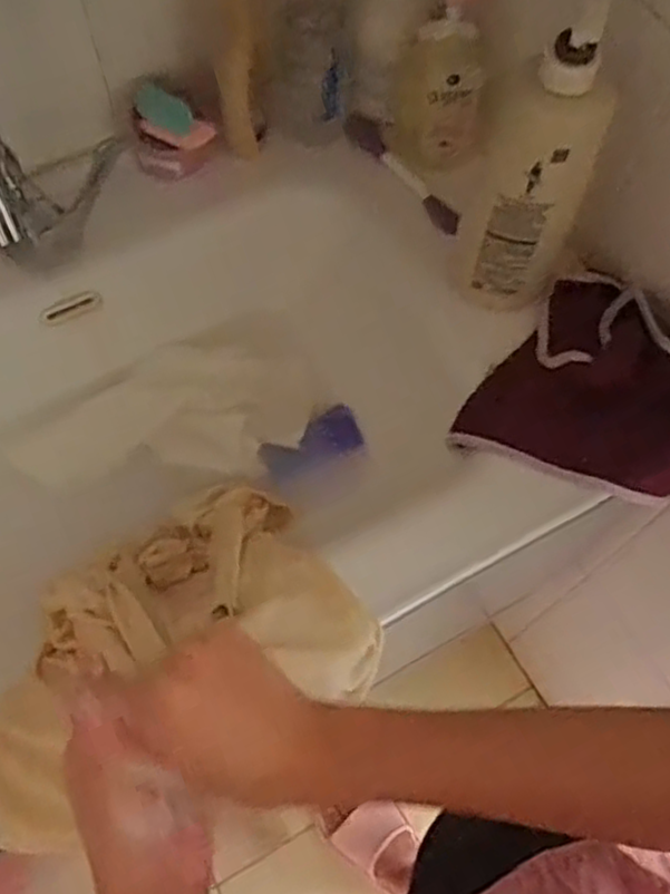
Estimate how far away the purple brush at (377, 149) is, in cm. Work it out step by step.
Edge pixels: (347, 115), (458, 227)
Actual size across the line of sight: about 14.7 cm
Size in pixels = sqrt((458 - 347)^2 + (227 - 115)^2) = 158 px
Focal length: about 790 px
Distance = focal length * actual size / size in pixels = 790 * 14.7 / 158 = 73.5 cm
